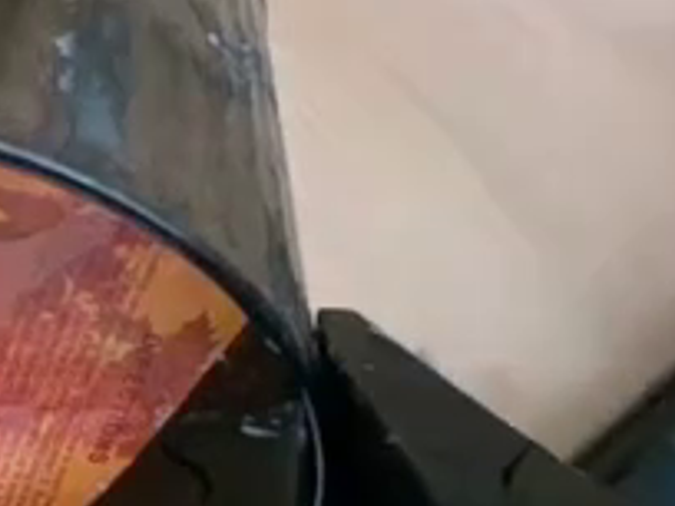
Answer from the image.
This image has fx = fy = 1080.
<question>how much further back is point [451, 74] compared to point [143, 262]
Use a full sentence.</question>
<answer>The depth of point [451, 74] exceeds that of point [143, 262] by 0.212 m.</answer>
<question>Which is farther out, point [47, 289] or point [564, 441]? Use a full sentence.</question>
<answer>Ranking point [47, 289] and point [564, 441] by depth, the farther comes out as point [564, 441].</answer>
<question>Is the gap between the camera and point [497, 487] smaller than 0.031 m? Return a boolean.</question>
<answer>False</answer>
<question>From where this photo was taken, how far away is point [41, 226]? Use a full sentence.</question>
<answer>Relative to the camera, point [41, 226] sits at a depth of 0.103 m.</answer>
<question>Distance of point [388, 196] from the lens? Use a full sentence.</question>
<answer>Point [388, 196] sits 0.333 m from the camera.</answer>
